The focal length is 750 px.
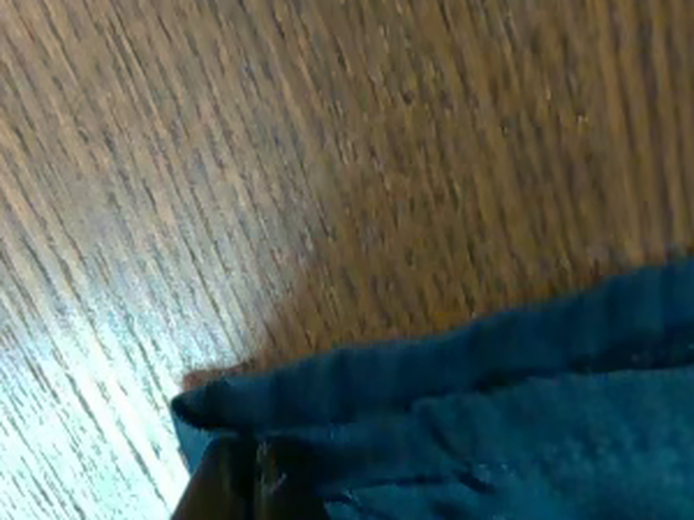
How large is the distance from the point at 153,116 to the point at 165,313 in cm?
2.5

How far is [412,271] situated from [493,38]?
0.089 feet

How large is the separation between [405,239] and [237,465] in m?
0.032

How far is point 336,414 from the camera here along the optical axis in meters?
0.095

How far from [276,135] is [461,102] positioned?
0.064 feet

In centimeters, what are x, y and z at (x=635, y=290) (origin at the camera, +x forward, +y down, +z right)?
(8.5, 0.3, 3.1)

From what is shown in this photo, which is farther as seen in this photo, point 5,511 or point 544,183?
point 5,511

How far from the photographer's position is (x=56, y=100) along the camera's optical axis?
80 millimetres

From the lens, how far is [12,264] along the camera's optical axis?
0.090m

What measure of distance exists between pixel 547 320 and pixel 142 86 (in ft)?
0.170

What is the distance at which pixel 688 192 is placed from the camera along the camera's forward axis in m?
0.081

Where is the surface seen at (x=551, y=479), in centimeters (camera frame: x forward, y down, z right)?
(9.5, 2.6, 2.4)

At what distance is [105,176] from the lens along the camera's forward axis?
0.084 m

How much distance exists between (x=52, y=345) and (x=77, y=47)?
4.0cm

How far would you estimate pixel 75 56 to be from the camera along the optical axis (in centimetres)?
7.7

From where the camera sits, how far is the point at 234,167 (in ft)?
0.271

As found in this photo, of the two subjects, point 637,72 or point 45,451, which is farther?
point 45,451

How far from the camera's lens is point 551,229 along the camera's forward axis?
0.084 meters

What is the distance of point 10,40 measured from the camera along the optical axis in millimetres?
77

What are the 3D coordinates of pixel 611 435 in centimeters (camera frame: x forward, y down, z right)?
(9.2, 2.0, 3.0)
